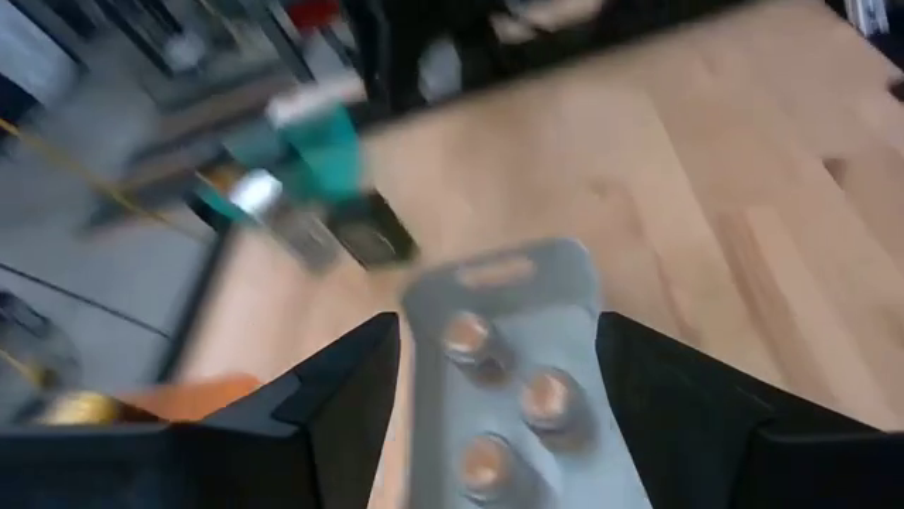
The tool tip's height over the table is 23 cm.
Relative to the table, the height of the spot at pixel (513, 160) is 0 cm.
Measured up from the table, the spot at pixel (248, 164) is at 8 cm.
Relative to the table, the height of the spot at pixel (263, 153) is 8 cm.
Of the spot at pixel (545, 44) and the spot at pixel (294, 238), the spot at pixel (294, 238) is higher.
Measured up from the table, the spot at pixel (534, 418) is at 6 cm.
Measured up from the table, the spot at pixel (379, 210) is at 7 cm.
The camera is 32 cm above the table.
